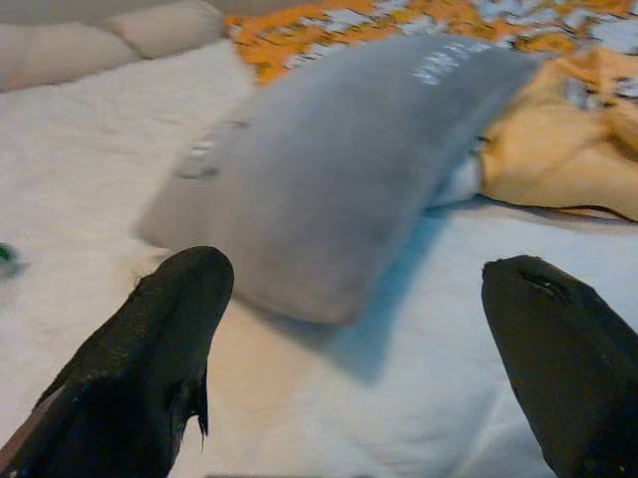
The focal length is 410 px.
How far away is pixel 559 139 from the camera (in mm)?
390

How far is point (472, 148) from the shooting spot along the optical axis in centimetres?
40.7

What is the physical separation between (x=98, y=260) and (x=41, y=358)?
0.123 m

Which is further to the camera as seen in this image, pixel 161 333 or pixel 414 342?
pixel 414 342

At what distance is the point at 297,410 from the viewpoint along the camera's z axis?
0.302 m

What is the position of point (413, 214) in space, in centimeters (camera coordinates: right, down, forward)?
(7.2, -2.3, 32.5)

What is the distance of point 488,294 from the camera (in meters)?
0.100

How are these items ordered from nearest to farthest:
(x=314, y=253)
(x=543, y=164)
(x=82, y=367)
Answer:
(x=82, y=367) → (x=314, y=253) → (x=543, y=164)

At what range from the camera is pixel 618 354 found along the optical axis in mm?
62

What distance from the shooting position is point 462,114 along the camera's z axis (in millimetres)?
378

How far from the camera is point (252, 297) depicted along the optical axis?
0.285 m

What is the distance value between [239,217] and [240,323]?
11.1 centimetres

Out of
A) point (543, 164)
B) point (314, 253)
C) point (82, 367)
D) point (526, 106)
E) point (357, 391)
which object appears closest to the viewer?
point (82, 367)

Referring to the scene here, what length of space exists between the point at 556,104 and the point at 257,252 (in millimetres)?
393

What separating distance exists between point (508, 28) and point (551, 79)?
424 millimetres

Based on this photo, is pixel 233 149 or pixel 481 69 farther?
pixel 481 69

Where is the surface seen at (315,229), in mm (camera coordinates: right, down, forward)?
(-4, -9, 264)

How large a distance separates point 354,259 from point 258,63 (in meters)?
0.760

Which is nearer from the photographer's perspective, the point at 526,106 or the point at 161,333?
the point at 161,333

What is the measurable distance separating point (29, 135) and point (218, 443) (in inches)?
30.48

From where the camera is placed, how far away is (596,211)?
38.3 cm

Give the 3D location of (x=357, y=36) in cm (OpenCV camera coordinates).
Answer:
(8.2, -47.3, 92.9)

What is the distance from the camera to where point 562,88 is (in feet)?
1.645
